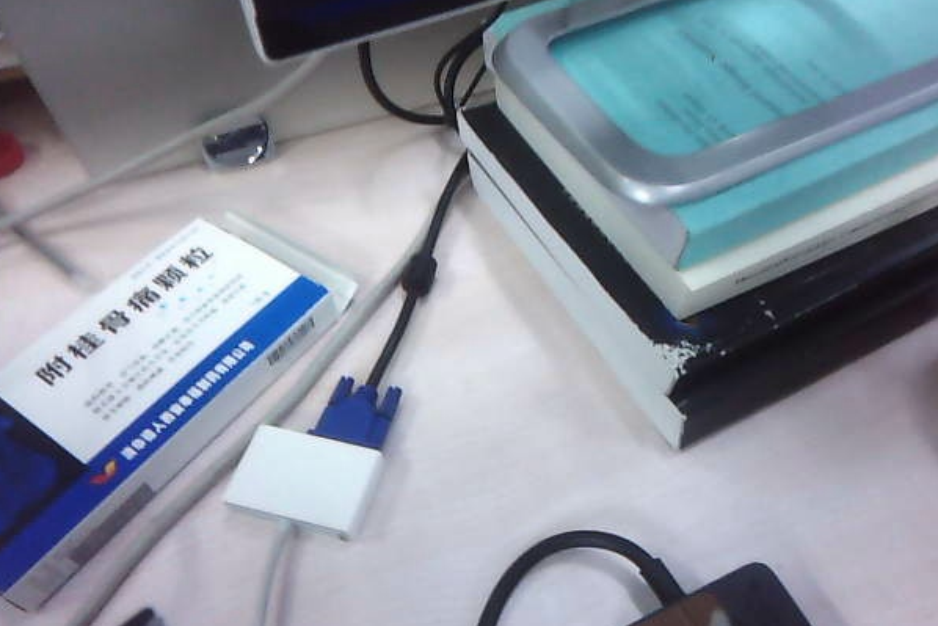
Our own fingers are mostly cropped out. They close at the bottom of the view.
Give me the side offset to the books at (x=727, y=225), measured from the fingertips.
10.2 centimetres to the right.
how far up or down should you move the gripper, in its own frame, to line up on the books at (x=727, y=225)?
The up/down move of the end effector in its own frame that lines it up with the books at (x=727, y=225) is 2.7 centimetres down.
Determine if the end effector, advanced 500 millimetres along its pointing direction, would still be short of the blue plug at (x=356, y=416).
Nope.
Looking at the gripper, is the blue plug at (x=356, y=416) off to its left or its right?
It's left for the blue plug at (x=356, y=416).
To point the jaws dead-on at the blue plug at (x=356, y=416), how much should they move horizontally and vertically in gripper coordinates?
Go 6.3 centimetres to the left and 11.8 centimetres down.
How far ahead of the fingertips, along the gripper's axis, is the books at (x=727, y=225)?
22.7 centimetres in the pointing direction.
